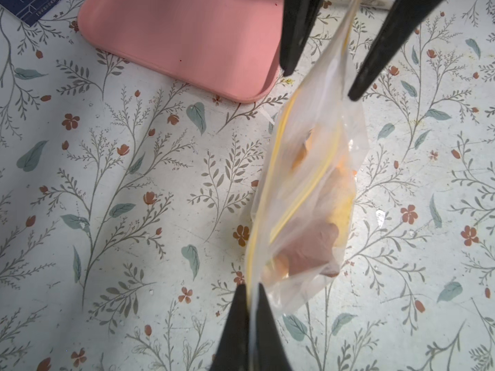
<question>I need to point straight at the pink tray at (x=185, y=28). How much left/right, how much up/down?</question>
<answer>7.0cm to the left; 9.7cm up</answer>
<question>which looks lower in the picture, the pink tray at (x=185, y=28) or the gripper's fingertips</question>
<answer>the gripper's fingertips</answer>
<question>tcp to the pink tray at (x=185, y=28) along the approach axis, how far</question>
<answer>23.7cm</answer>
